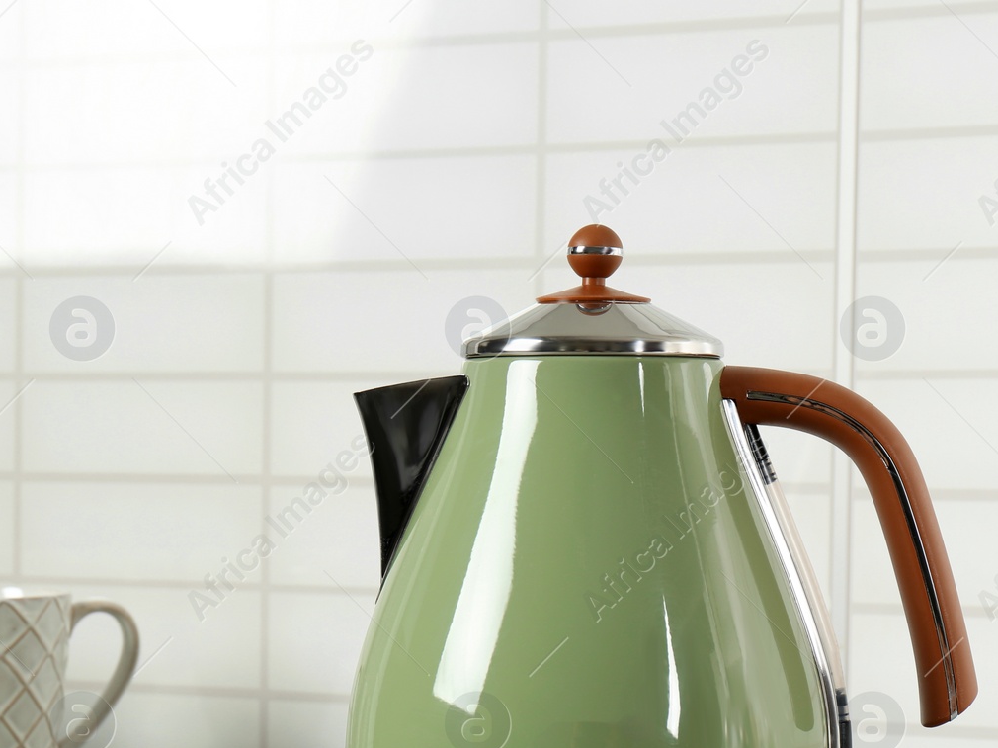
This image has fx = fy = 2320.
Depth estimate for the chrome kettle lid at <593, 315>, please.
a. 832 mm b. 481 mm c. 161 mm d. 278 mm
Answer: a
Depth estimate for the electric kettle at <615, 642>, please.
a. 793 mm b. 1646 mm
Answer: a
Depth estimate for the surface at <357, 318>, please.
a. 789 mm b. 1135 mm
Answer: b
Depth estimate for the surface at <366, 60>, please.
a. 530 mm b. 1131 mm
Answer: b
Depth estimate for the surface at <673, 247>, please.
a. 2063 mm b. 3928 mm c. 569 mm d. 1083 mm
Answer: d
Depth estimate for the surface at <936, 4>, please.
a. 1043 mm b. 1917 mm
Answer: a
